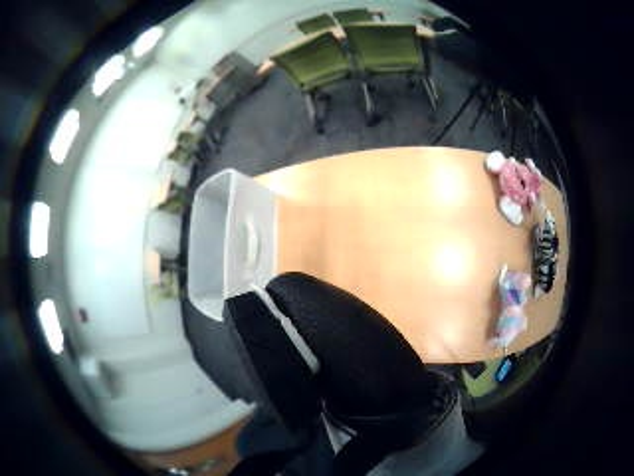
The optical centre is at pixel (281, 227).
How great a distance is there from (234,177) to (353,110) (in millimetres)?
1280

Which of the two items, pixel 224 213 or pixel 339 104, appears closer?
pixel 224 213

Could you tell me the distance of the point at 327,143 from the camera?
108.9 centimetres

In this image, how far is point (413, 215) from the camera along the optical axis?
0.26m

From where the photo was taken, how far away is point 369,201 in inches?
12.75

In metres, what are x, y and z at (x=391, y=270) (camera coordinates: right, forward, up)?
(0.235, 0.278, -0.092)

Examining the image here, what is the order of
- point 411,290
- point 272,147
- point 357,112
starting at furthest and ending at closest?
point 272,147, point 357,112, point 411,290

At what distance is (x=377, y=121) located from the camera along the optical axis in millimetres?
871

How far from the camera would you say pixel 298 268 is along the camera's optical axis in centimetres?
40.1

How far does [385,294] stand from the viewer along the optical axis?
277mm

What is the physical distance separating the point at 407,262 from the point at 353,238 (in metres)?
0.13

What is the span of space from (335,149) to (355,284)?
1053mm

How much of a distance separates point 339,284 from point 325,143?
112.5 cm

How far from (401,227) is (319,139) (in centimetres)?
112.0

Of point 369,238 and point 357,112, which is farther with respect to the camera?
point 357,112

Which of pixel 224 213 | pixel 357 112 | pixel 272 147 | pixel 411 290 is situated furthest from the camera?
pixel 272 147

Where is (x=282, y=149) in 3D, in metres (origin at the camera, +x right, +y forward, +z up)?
(0.007, 1.343, 0.732)

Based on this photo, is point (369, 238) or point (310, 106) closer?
point (369, 238)

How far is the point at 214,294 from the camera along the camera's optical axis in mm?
448

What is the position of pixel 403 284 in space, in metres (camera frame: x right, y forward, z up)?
(0.258, 0.259, -0.121)

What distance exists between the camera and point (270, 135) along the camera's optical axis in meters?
1.47

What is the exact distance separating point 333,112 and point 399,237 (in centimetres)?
131.1

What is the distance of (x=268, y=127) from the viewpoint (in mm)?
1512
